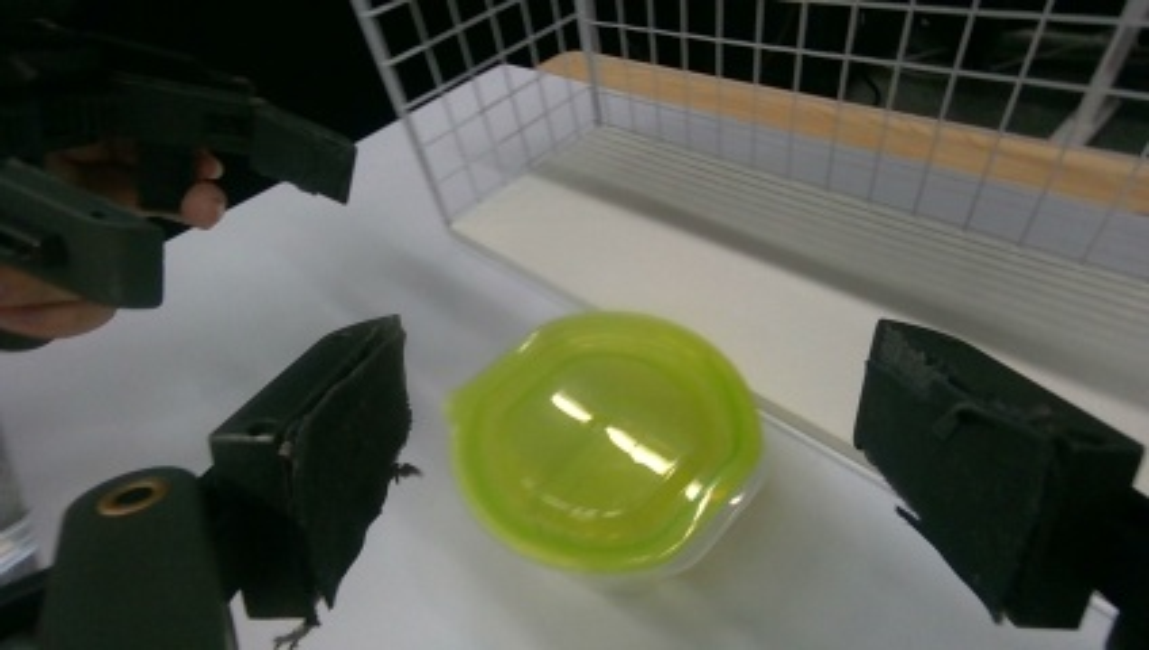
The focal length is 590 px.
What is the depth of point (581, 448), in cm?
20.4
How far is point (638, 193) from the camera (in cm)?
38.4
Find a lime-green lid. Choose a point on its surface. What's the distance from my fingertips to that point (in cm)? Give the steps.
Where the fingertips would meet: at (620, 358), depth ≈ 11.2 cm
Lime-green lid: at (608, 437), depth ≈ 20.6 cm
Forward = object depth - fingertip depth = 20.6 - 11.2 = 9.4 cm
Right of the fingertips ≈ 0.3 cm
Down from the fingertips ≈ 3.3 cm
Total distance = √(forward² + right² + down²) = √(9.4² + 0.3² + 3.3²) = 10.0 cm
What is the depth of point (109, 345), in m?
0.389
